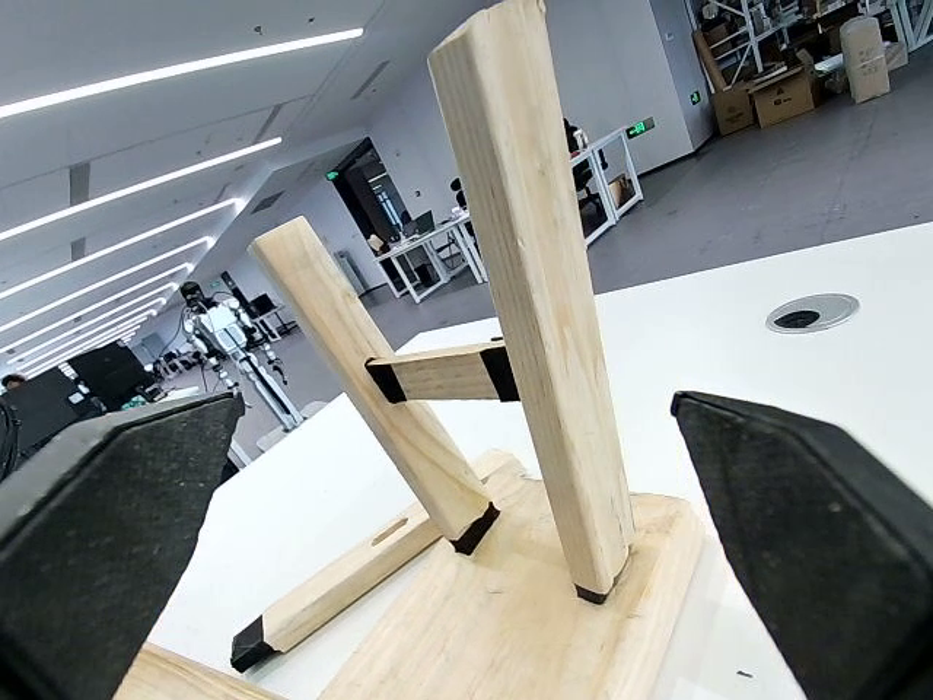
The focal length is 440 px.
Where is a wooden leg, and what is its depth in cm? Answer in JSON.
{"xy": [493, 69], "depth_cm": 11.8}
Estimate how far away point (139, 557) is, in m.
0.067
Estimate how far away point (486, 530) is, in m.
0.277
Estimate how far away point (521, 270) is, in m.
0.140
